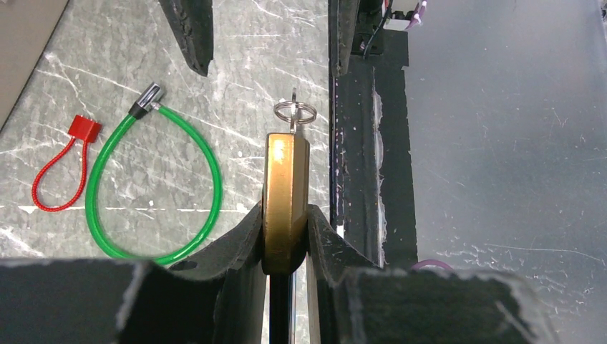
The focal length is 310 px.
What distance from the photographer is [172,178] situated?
17.55 inches

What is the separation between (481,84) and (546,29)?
0.183 m

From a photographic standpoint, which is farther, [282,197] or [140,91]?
[140,91]

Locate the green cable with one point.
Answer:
(215, 179)

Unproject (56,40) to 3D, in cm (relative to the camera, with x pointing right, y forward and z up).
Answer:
(-38.4, 47.5, 20.7)

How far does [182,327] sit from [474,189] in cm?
51.2

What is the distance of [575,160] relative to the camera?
502 mm

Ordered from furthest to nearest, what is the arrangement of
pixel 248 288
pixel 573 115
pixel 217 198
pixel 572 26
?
pixel 572 26
pixel 573 115
pixel 217 198
pixel 248 288

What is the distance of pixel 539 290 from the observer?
45.0 cm

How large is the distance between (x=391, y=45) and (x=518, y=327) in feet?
1.814

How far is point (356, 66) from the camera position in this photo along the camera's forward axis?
50.5cm

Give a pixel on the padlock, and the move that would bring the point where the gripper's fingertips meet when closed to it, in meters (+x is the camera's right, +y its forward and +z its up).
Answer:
(285,193), offset (0.001, -0.051, 0.011)

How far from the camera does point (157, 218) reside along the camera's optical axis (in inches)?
17.02

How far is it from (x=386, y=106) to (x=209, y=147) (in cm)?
28.1

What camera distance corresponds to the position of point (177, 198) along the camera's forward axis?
440 millimetres

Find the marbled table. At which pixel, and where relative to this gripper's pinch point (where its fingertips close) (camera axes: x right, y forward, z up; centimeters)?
[250, 64], offset (-7.7, 34.4, 19.1)

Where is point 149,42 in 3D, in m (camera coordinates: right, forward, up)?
(-0.243, 0.487, 0.209)

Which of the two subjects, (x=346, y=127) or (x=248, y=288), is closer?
(x=248, y=288)

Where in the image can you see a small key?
[294,112]

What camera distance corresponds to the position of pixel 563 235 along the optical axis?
0.472 metres

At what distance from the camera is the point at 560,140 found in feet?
1.663
